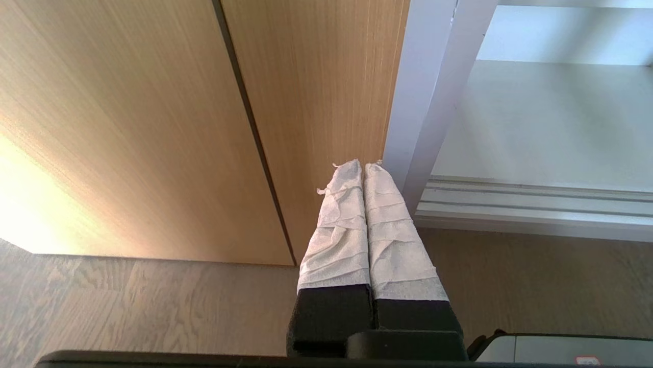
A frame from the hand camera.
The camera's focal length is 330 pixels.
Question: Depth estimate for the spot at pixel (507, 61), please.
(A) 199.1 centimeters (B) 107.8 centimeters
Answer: B

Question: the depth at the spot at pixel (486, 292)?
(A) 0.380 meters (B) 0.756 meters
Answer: B

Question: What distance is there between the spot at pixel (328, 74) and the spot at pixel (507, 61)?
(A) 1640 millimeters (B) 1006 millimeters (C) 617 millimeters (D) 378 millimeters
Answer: B

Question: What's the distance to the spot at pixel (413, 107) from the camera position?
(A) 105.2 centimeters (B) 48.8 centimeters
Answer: B

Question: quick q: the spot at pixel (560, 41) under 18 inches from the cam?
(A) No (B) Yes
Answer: A

